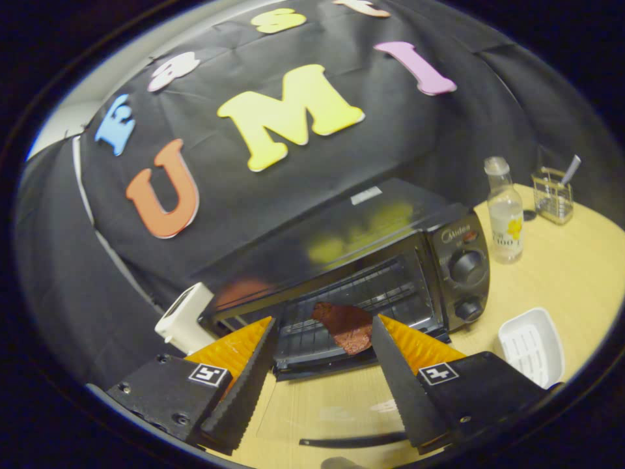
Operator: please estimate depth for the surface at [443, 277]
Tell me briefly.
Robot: Somewhere near 6.5 in.
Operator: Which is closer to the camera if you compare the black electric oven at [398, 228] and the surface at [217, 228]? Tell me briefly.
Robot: The black electric oven at [398, 228] is closer to the camera.
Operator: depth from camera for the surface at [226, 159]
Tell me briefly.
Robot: I'd say 21.2 in.
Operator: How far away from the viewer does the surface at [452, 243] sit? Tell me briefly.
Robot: That's 5.9 in.
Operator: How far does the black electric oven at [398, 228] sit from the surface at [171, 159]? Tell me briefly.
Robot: They're about 27.7 in apart.
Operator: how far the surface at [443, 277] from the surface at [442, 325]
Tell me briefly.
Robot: Somewhere around 3.7 in.
